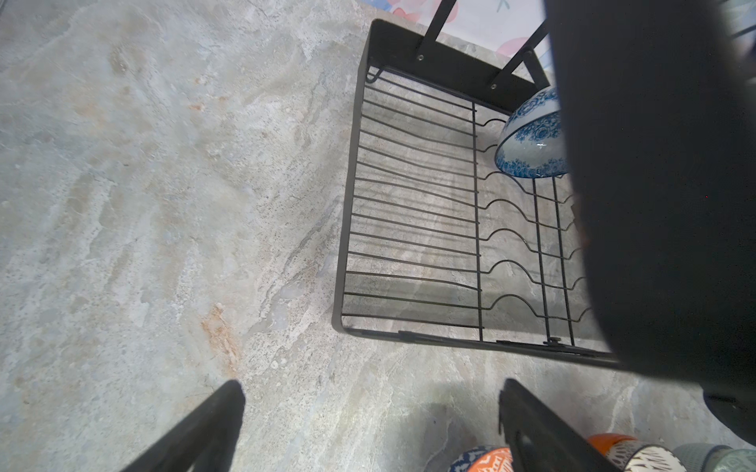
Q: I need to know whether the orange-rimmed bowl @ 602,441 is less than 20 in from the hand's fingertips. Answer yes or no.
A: yes
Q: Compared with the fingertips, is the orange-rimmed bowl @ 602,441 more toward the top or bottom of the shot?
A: bottom
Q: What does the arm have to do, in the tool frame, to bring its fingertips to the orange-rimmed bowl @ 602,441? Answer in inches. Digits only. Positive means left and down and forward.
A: (-8.9, 7.5, 3.3)
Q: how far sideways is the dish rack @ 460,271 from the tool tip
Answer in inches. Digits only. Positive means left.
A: -4.1
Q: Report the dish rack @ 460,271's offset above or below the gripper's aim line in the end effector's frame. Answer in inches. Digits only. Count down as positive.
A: 3.0
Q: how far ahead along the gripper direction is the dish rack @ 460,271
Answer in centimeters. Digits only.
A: 19.4
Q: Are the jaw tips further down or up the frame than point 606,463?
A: up
